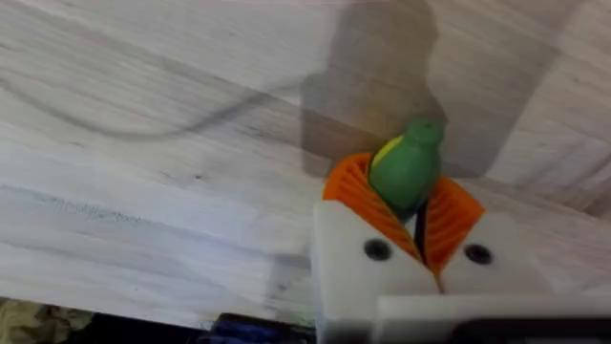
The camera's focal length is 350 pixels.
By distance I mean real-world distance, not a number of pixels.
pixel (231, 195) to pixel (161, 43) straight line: 0.097 m
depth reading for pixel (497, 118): 0.172 m
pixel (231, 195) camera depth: 0.218 m
